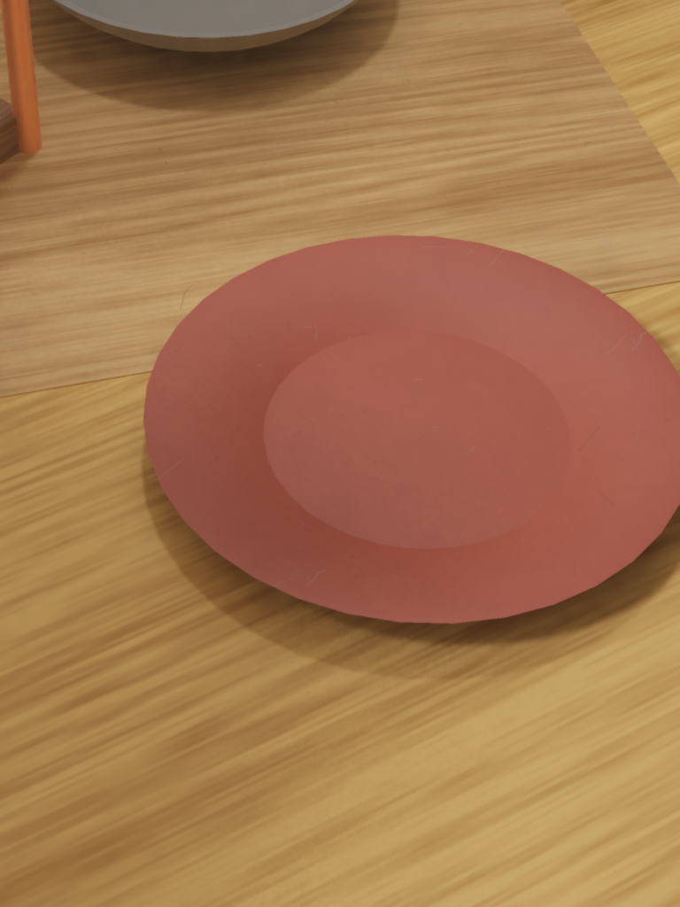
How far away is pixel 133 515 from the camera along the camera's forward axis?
0.609 m

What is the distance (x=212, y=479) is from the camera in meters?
0.604

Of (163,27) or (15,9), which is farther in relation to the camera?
(163,27)

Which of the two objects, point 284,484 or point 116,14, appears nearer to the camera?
point 284,484

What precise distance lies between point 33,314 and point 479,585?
19.6 centimetres

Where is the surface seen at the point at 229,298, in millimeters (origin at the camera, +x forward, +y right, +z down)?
(660, -37, -53)

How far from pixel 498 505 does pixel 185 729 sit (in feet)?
0.416

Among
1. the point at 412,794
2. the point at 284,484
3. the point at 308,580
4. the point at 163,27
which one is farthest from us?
the point at 163,27

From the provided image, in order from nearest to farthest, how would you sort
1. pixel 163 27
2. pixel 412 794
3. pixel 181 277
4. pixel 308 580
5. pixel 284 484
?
1. pixel 412 794
2. pixel 308 580
3. pixel 284 484
4. pixel 181 277
5. pixel 163 27

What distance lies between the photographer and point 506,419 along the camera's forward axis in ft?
2.093

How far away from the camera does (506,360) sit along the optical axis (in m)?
0.658

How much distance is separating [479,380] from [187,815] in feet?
0.631

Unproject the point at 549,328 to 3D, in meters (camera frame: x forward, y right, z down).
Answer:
(0.660, 0.071, -0.043)

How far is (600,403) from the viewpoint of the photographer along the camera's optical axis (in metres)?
0.637

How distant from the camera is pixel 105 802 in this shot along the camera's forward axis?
1.754 ft

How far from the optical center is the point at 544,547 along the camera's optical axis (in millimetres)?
590

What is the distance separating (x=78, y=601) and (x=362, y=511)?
0.092m

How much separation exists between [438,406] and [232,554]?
10.1 cm

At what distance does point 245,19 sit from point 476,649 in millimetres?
332

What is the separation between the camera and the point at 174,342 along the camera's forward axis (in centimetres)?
64.3

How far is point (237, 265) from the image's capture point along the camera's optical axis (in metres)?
0.694

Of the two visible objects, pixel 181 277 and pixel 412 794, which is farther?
pixel 181 277

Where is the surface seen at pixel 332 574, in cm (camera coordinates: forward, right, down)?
(57.8, -0.2, 3.6)
